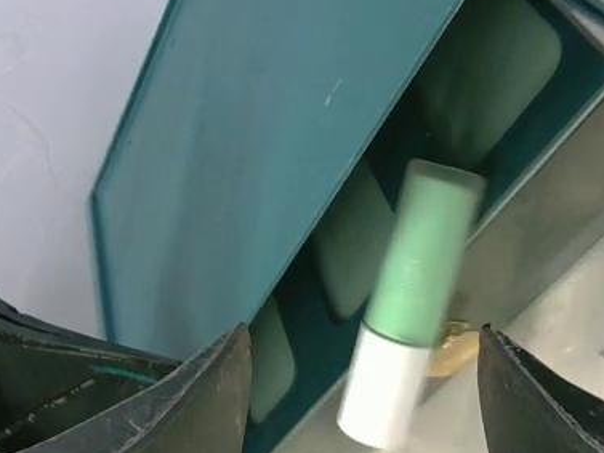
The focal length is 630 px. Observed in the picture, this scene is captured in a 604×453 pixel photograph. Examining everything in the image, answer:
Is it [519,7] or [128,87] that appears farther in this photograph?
[128,87]

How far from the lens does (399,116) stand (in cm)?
30.7

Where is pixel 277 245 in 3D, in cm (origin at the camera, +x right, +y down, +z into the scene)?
(-0.9, 0.8, 24.9)

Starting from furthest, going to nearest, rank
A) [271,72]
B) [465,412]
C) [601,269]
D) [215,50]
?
[465,412] > [215,50] > [601,269] > [271,72]

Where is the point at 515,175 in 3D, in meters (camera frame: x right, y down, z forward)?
(0.084, -0.020, 0.241)

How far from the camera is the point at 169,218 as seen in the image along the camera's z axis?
0.354 meters

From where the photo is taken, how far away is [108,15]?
22.25 inches

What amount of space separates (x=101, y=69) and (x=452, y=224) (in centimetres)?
42.6

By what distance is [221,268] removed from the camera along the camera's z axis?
28.9 cm

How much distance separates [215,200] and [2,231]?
33.1 cm

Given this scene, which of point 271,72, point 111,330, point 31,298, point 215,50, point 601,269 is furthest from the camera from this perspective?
point 31,298

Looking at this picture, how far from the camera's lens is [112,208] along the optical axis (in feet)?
1.446

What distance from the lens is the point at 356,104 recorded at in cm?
21.3

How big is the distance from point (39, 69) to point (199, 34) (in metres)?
0.255

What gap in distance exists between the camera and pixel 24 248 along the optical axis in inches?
22.53

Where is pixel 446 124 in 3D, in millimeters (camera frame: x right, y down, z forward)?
(65, -46, 278)

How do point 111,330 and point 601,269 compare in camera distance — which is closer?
point 601,269

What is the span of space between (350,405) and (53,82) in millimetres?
420

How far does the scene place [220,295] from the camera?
0.286m

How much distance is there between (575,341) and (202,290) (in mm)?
185

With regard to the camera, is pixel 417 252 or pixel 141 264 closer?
pixel 417 252

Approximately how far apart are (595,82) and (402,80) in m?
0.079

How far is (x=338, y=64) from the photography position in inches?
8.90
